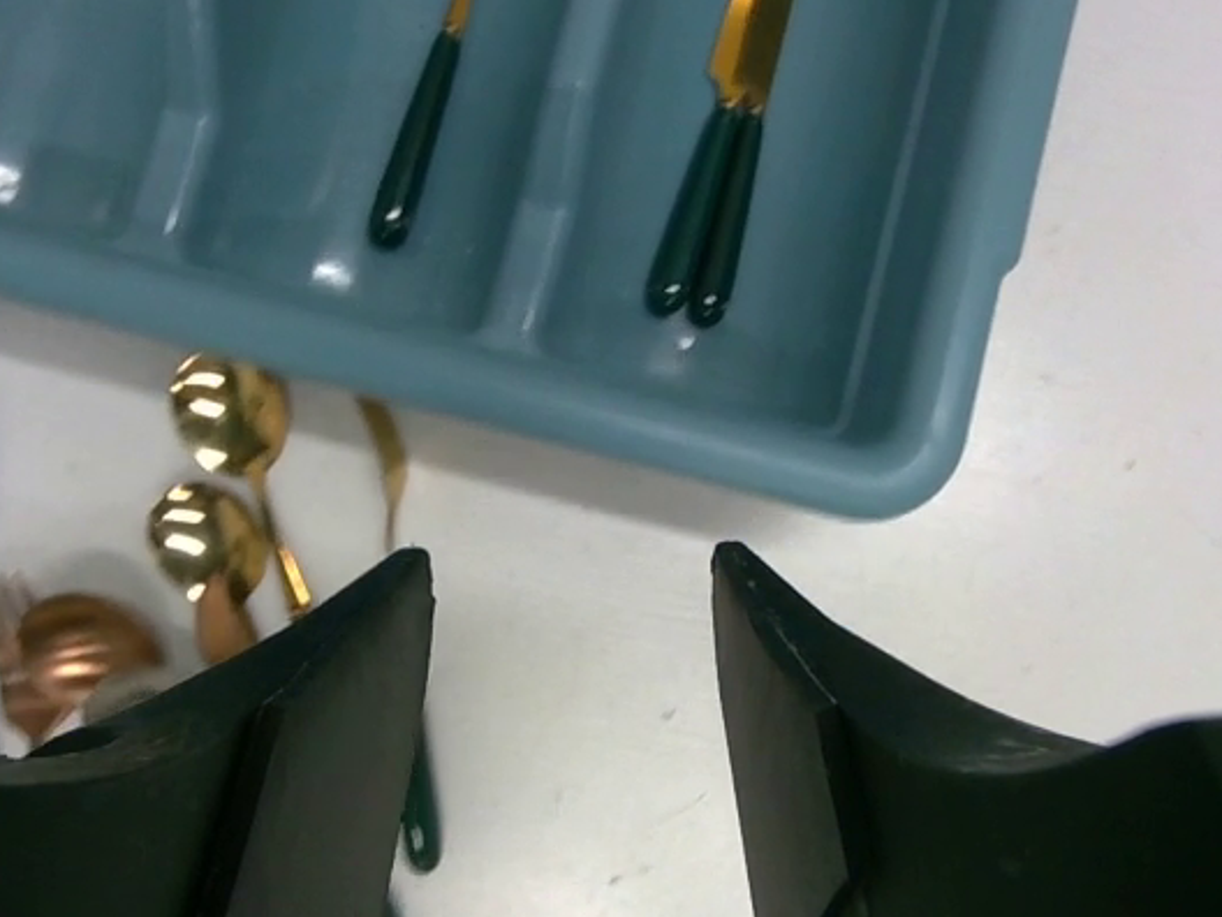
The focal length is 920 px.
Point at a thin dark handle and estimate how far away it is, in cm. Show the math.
Pixel: (401, 186)
Endpoints: (383, 247), (448, 35)
Size in the image = √((448 − 383)² + (247 − 35)²) = 222 px
True size ≈ 8.4 cm
Distance = focal length × true size ÷ size in the image = 920 × 8.4 ÷ 222 = 34.8 cm
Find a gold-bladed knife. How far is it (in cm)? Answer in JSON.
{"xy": [695, 267], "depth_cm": 34.0}
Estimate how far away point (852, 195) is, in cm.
33.1
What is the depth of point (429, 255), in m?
0.340
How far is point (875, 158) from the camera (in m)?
0.321
